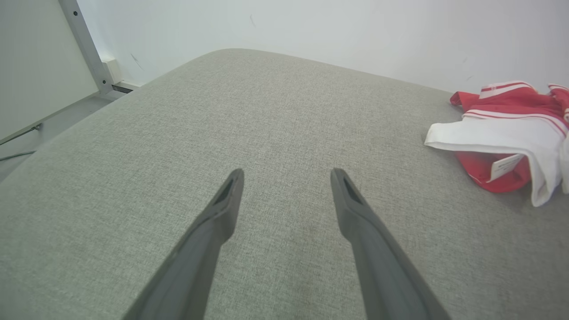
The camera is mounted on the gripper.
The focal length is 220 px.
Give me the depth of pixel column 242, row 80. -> 31.0 centimeters.
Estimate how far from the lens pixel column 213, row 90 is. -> 28.4 centimeters.
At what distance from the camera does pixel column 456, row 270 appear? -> 15.1 centimeters.
